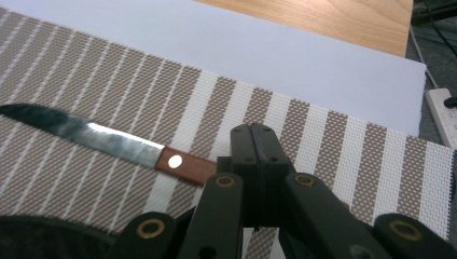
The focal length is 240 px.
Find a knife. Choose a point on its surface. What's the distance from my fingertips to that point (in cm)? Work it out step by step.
Where the fingertips would meet: at (246, 142), depth ≈ 11.2 cm
Knife: at (108, 141), depth ≈ 13.0 cm
Forward = object depth - fingertip depth = 13.0 - 11.2 = 1.8 cm
Right of the fingertips ≈ -7.5 cm
Down from the fingertips ≈ 0.1 cm
Total distance = √(forward² + right² + down²) = √(1.8² + (-7.5)² + 0.1²) = 7.7 cm
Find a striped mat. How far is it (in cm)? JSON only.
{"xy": [302, 124], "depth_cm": 13.3}
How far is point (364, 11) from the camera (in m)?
0.179
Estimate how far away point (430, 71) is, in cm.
92.3
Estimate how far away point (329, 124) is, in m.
0.133
